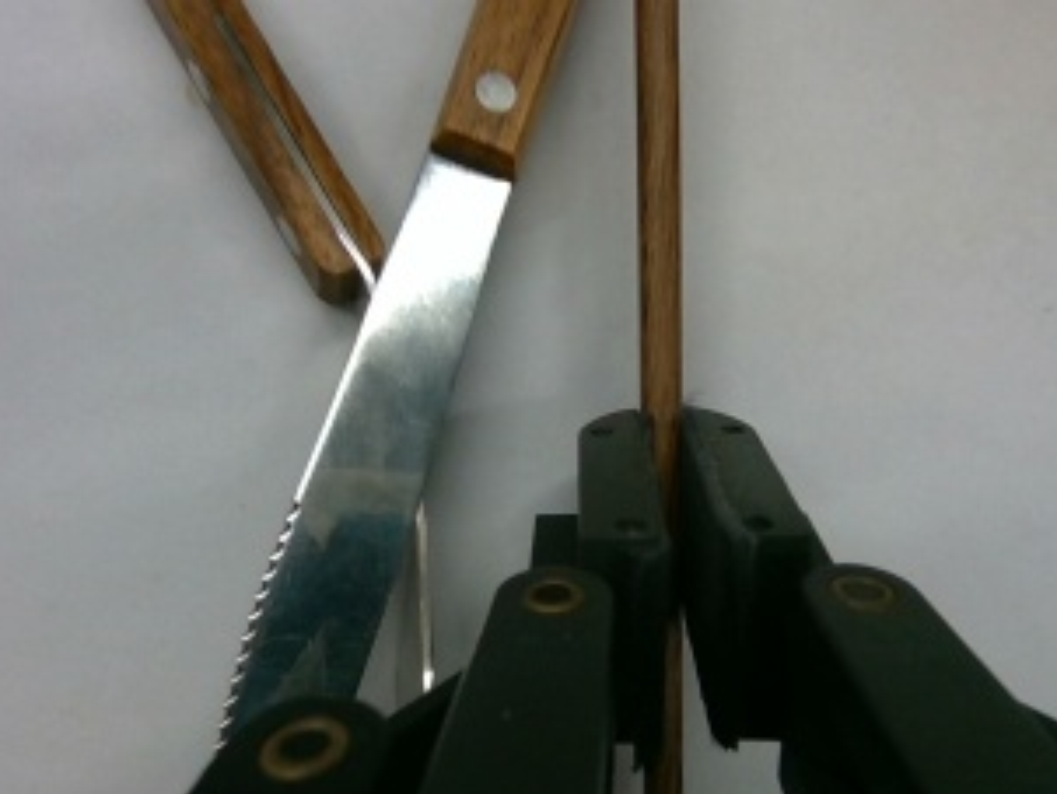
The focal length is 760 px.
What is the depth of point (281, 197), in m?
0.11
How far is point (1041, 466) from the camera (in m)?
0.12
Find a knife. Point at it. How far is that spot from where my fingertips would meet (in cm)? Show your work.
Where the fingertips would meet: pixel (662, 470), depth ≈ 11.4 cm
Knife: pixel (337, 554), depth ≈ 10.0 cm
Ahead = object depth - fingertip depth = 10.0 - 11.4 = -1.4 cm
Right of the fingertips ≈ -4.4 cm
Down from the fingertips ≈ 1.0 cm
Distance = sqrt(ahead^2 + right^2 + down^2) = sqrt((-1.4)^2 + (-4.4)^2 + 1.0^2) = 4.7 cm
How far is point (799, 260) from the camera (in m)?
0.13
